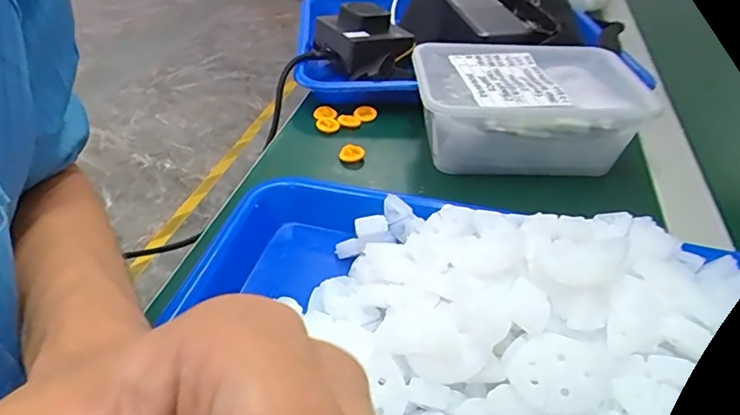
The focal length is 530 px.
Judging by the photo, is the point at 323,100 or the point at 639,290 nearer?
the point at 639,290

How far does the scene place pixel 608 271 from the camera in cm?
23.0

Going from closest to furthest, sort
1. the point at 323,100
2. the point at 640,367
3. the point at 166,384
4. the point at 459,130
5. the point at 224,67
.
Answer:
the point at 166,384 < the point at 640,367 < the point at 459,130 < the point at 323,100 < the point at 224,67

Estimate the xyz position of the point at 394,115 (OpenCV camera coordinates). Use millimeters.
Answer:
(22, -81, 467)

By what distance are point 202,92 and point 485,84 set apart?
1765 millimetres

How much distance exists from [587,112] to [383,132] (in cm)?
16.5

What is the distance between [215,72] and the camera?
2.03 meters

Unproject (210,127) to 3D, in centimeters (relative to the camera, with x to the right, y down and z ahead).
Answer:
(-50.9, -25.5, 169.6)

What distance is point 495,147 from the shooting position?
0.39 m

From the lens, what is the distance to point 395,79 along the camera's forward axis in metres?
0.46

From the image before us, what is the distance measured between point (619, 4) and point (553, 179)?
1.103ft

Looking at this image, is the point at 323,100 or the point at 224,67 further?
the point at 224,67

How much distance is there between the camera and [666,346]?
0.22 m

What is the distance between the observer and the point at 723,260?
0.29m

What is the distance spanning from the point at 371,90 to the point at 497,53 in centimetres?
10.9

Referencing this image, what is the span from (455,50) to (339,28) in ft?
0.43

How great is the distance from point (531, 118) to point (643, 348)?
0.633ft

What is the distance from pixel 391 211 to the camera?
0.32m

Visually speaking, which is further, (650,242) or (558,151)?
(558,151)

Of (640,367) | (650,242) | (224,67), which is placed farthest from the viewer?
(224,67)

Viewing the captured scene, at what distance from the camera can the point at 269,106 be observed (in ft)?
5.78

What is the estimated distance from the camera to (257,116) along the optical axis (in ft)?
5.77

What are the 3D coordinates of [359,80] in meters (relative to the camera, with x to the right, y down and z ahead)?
(-0.009, -0.110, 0.459)
